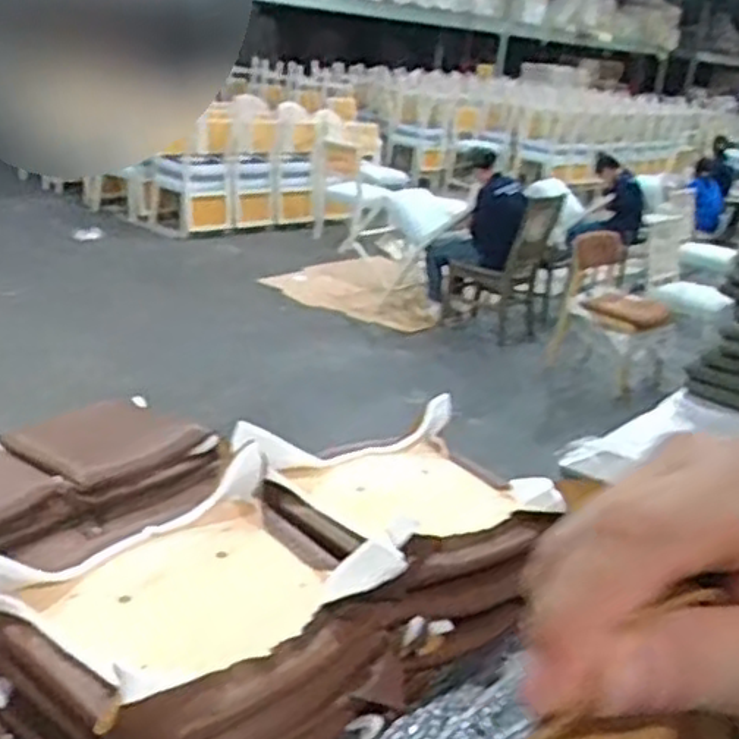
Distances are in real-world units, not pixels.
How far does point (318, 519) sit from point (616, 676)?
1.33 metres

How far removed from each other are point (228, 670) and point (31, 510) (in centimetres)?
127.0

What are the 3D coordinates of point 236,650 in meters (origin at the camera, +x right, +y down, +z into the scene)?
(-0.180, 0.381, 1.194)

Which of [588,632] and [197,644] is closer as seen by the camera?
[588,632]

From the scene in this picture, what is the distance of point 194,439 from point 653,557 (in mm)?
2446

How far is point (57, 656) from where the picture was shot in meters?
1.17

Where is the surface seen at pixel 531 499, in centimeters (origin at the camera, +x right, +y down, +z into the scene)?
(29.4, 23.6, 160.4)

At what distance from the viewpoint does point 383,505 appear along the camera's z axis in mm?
1575

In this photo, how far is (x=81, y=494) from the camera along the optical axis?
2.29m

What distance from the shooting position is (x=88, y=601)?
1.27 metres

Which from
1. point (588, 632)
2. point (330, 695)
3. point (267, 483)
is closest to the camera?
point (588, 632)

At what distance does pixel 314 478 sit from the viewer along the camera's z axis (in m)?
1.67

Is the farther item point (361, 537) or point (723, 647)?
point (361, 537)

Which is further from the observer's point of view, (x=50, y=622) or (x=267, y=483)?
(x=267, y=483)

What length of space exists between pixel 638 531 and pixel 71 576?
4.027ft

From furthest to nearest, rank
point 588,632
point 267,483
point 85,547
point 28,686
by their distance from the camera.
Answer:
point 85,547, point 267,483, point 28,686, point 588,632

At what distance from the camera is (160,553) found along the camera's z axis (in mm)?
1342

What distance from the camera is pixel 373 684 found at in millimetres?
1338

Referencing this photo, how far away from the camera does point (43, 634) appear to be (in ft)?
3.95

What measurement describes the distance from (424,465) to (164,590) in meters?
0.60

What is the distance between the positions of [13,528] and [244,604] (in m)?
1.13

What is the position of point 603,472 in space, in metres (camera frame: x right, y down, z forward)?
(0.714, 0.317, 2.697)

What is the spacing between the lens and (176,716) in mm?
1056
